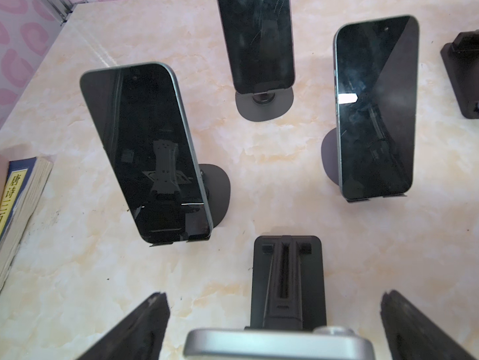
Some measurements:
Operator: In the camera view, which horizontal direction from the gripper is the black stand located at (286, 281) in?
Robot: right
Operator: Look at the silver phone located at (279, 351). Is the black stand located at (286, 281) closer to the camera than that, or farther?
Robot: farther
